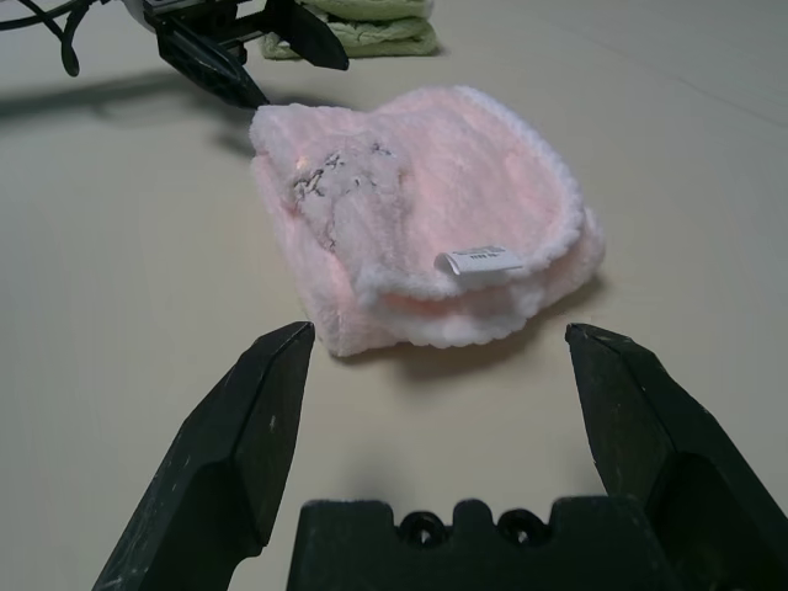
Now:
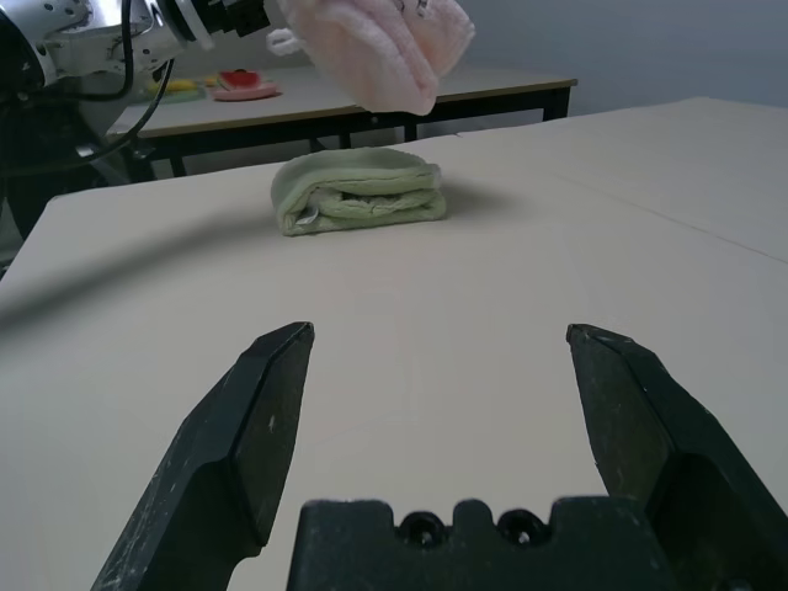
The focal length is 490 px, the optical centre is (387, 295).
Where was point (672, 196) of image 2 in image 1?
[668, 51]
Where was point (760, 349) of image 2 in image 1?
[722, 189]
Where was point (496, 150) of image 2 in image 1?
out of view
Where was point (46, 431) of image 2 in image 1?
[32, 217]
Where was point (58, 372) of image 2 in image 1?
[35, 168]
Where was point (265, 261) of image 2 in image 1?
hidden
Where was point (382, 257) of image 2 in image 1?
[368, 86]
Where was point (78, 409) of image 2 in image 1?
[62, 200]
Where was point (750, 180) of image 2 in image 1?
[749, 42]
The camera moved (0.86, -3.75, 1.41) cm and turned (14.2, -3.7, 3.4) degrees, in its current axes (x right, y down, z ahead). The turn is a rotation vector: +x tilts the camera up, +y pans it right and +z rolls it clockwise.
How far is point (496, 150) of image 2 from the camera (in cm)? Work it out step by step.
Match in image 1: out of view, so can't triangulate
Estimated depth ≈ 73.9 cm
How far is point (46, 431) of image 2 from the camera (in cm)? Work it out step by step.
Match in image 1: (32, 217)
Lens distortion: small
With the camera's turn undone = (32, 217) rotated by (-14.2, 3.7, -3.4) degrees = (79, 359)
Parallax in y = 359 − 431 = -72 px
Pixels from centre = 359 − 295 = 64 px
Depth = (focal length × move down − pixels from centre × move ahead) / parallax = (490 × (-3.75) − 64 × 1.41) / (-72) = (-1837.5 − 90.24) / (-72) = -1927.74 / (-72) = 26.8 cm
